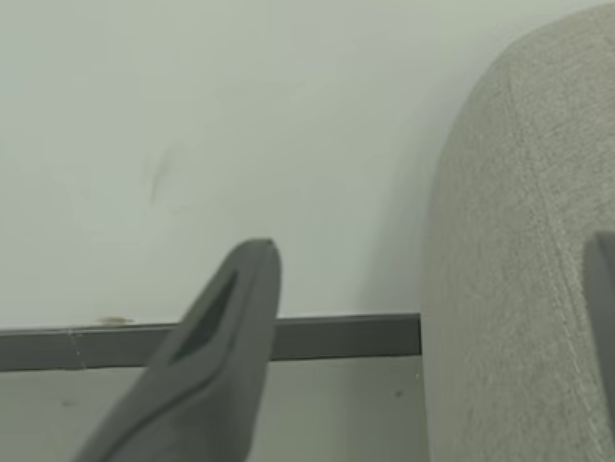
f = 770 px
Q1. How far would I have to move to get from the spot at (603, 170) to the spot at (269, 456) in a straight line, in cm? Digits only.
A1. 37.2

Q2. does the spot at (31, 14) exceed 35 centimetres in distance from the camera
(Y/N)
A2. Y

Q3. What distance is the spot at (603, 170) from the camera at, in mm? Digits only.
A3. 232

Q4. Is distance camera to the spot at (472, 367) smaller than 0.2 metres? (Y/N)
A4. N

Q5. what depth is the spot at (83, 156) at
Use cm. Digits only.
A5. 49.8

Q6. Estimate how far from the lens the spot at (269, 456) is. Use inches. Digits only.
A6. 21.2

